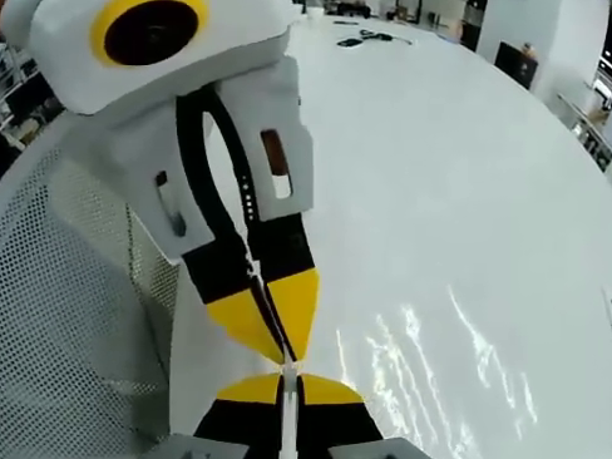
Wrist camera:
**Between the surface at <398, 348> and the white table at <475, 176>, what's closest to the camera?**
the surface at <398, 348>

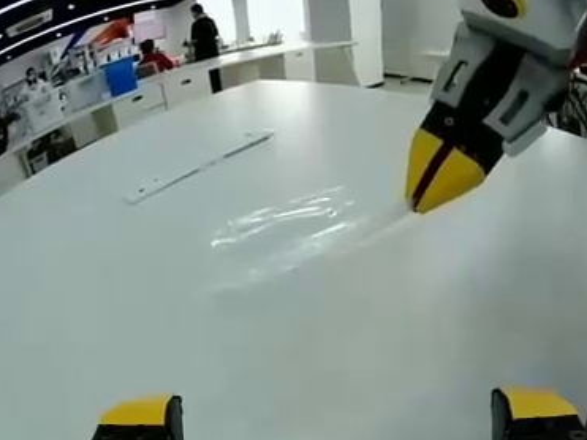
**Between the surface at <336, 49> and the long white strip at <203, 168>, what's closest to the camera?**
the long white strip at <203, 168>

